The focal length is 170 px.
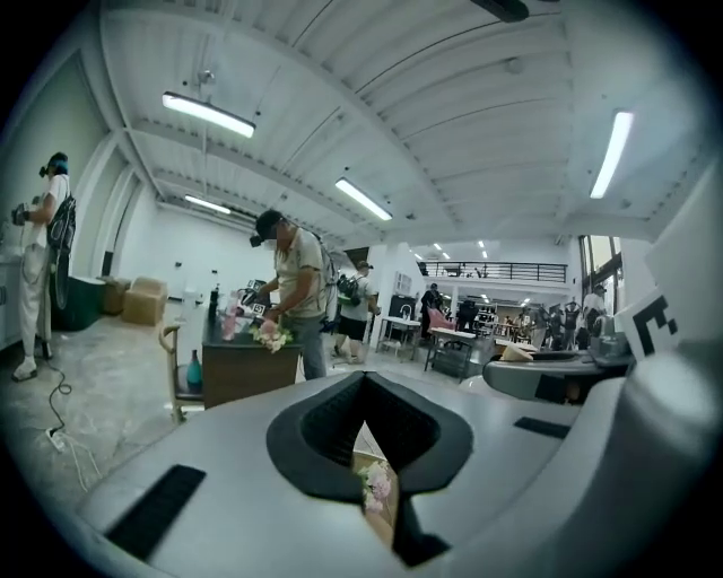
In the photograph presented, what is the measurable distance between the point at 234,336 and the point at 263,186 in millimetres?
3379

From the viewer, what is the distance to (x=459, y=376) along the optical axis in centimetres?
255.9

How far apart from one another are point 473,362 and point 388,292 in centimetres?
231.6

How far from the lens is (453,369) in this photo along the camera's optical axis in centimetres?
266.4

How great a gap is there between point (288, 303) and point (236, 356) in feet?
1.51

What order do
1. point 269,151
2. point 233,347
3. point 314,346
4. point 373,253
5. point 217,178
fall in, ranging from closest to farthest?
1. point 233,347
2. point 314,346
3. point 269,151
4. point 217,178
5. point 373,253

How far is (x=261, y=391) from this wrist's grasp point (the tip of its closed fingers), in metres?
0.90

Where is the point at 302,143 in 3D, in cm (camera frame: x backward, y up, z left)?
(-176.5, 188.5, 78.5)

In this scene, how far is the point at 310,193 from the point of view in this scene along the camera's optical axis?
2.81 m

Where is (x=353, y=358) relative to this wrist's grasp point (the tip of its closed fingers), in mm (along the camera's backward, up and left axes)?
(-2535, -1091, 161)

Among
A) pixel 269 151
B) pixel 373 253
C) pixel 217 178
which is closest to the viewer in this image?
pixel 269 151

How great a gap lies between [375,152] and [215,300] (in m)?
2.28

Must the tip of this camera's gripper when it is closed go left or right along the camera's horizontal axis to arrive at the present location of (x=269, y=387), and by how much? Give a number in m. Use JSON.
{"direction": "left", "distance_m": 0.479}

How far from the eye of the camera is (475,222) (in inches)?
113.09

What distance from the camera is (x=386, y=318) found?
349.0 cm

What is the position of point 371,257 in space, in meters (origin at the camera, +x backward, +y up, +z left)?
(-4.662, 0.835, -0.239)

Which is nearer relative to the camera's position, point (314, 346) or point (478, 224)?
point (314, 346)

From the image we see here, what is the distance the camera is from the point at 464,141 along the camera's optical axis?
52.29 inches

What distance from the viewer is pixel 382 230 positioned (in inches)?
166.15

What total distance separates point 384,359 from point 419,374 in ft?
2.41

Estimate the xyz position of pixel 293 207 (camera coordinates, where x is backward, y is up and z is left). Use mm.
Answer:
(-3567, 1873, 1598)

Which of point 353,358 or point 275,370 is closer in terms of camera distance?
point 275,370

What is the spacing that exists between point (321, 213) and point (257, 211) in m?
1.58

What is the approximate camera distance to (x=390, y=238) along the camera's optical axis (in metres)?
4.14

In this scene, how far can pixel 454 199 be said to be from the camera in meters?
2.37

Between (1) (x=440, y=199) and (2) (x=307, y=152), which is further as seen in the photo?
(1) (x=440, y=199)

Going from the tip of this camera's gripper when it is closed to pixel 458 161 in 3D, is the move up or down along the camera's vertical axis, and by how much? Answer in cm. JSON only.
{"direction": "up", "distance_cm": 159.8}
